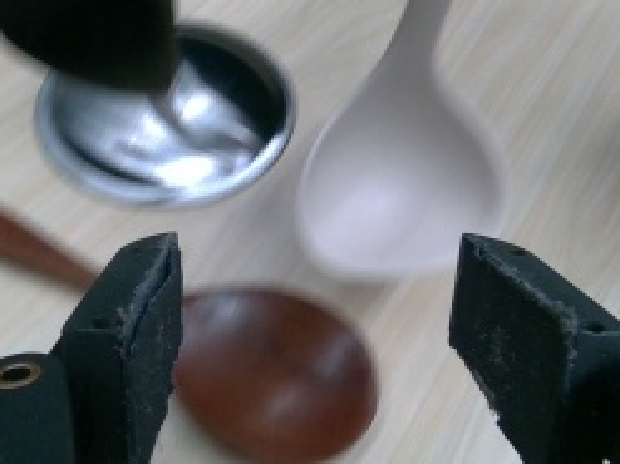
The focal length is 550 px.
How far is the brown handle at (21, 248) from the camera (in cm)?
24.8
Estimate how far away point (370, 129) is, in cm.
26.1
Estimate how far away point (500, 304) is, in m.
0.09
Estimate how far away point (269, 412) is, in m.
0.22
